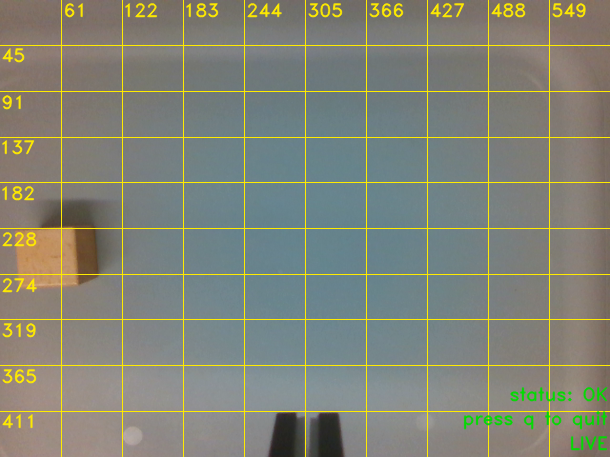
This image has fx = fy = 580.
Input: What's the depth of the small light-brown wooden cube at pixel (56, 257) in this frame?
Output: About 0.438 metres
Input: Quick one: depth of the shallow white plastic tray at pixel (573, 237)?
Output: About 0.491 metres
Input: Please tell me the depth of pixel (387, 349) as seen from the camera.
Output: About 0.489 metres
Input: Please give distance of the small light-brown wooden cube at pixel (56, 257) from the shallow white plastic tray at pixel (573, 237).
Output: About 0.413 metres
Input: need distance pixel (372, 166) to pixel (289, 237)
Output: About 0.092 metres
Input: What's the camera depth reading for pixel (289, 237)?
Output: About 0.484 metres
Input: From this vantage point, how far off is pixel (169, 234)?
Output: About 0.481 metres
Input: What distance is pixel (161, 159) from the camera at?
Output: About 0.479 metres
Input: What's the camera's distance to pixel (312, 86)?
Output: About 0.481 metres
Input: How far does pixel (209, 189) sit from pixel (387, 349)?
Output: About 0.199 metres
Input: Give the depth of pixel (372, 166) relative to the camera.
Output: About 0.485 metres
